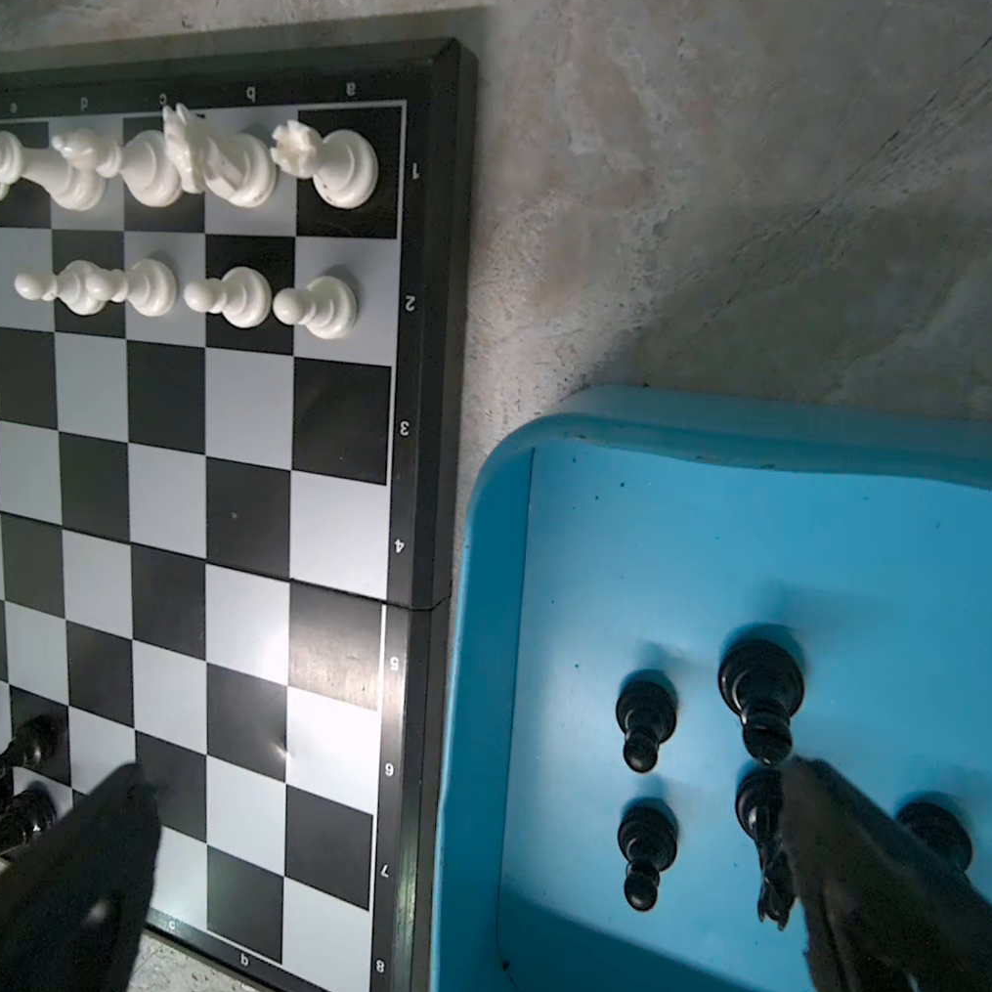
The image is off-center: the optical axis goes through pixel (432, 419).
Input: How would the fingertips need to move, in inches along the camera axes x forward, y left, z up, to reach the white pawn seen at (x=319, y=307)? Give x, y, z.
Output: [3.2, 1.5, 3.1]
